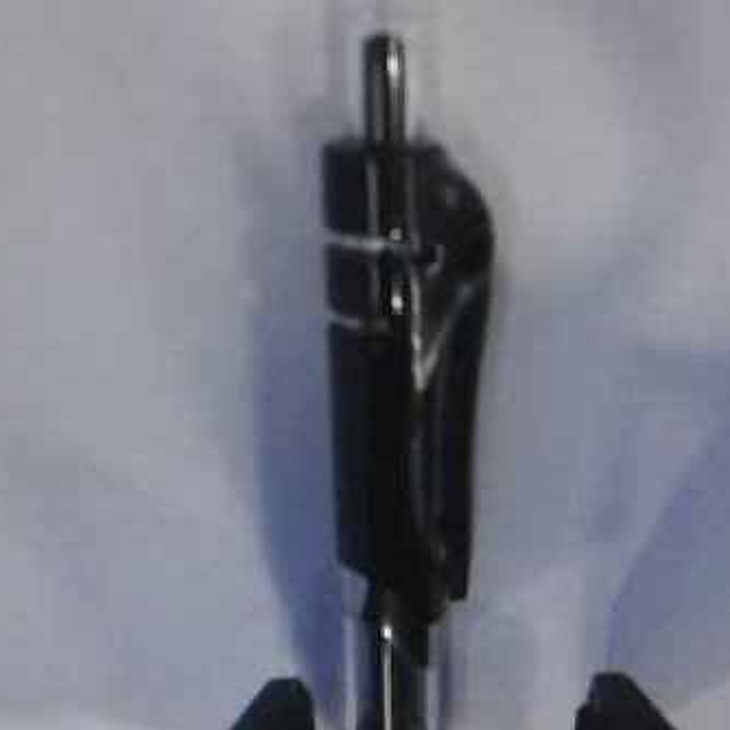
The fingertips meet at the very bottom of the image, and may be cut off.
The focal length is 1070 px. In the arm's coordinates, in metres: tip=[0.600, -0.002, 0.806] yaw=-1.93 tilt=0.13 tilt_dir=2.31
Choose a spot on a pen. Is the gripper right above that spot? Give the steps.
Pen: pixel (398, 503)
Spot straight below the gripper: (440, 706)
Gap right in the image ≈ -0.004 m
Gap up in the image ≈ 0.025 m
Image right, in the arm's axes = (cos(yaw), sin(yaw)) = (cos(-1.93), sin(-1.93)) = (-0.352, -0.936)
Image up, in the arm's axes = (-sin(yaw), cos(yaw)) = (0.936, -0.352)
Move = gap right · image right + gap up · image up = -0.004 · (-0.352, -0.936) + 0.025 · (0.936, -0.352) = (0.025, -0.005) m
Target = tip + move = (0.600, -0.002) + (0.025, -0.005) = (0.625, -0.007) m
Distance to move = √(0.025² + (-0.005)²) = 0.025 m
Lined up (within 0.02 m)? 0.025 ≥ 0.02, so no
